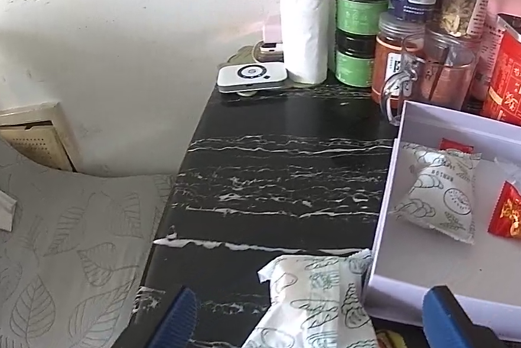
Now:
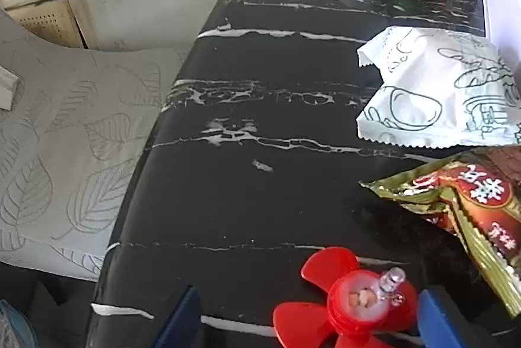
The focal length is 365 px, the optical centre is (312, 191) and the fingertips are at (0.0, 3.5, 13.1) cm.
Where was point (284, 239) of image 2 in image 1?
out of view
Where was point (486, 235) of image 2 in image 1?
out of view
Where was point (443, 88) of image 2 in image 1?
[294, 328]
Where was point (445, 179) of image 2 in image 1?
out of view
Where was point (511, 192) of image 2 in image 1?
out of view
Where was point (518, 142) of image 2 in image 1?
out of view
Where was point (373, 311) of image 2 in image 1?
out of view
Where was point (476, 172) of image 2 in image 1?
out of view
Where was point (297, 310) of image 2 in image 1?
out of view
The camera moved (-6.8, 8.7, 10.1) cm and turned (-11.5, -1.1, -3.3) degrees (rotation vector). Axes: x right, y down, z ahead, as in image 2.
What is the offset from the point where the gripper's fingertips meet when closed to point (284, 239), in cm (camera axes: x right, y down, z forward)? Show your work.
Match in image 1: out of view, so can't triangulate
Depth ≈ 15.8 cm
Right of the camera = (x - centre x) × depth / focal length = (284 - 312) × 15.8 / 365 = -1.2 cm
Down from the camera = (y - centre y) × depth / focal length = (239 - 191) × 15.8 / 365 = 2.1 cm
From the fingertips = (right, down, depth) - fingertips = (-1.2, 2.1, 15.8) - (0.0, 3.5, 13.1) = (-1.2, -1.4, 2.7) cm
Between the fingers? no
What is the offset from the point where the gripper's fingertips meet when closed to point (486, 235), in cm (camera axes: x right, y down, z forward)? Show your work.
Match in image 1: out of view, so can't triangulate
Depth ≈ 11.4 cm
Right of the camera ≈ 5.9 cm
Down from the camera ≈ 1.5 cm
From the fingertips = (right, down, depth) - fingertips = (5.9, 1.5, 11.4) - (0.0, 3.5, 13.1) = (5.9, -2.0, -1.7) cm
Between the fingers? no
